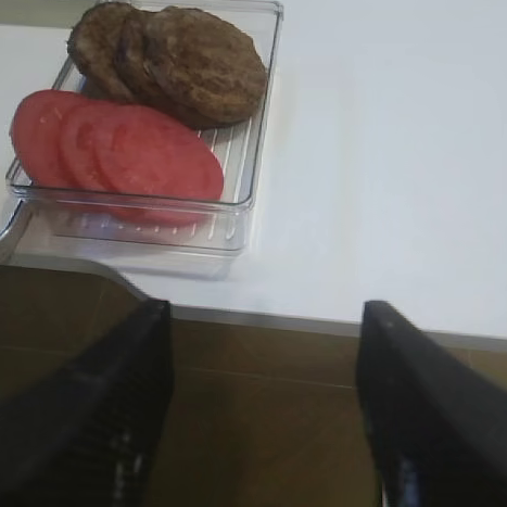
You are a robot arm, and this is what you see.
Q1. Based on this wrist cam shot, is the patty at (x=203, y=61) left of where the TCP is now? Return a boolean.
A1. True

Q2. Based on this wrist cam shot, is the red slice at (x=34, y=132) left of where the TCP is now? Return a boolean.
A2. True

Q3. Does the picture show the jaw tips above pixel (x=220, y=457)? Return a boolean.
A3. True

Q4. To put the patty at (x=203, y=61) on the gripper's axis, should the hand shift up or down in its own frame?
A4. up

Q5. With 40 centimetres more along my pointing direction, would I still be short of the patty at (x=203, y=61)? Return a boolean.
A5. False

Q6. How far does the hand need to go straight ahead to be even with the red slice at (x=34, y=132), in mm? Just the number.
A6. 186

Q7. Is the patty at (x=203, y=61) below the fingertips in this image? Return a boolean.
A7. False

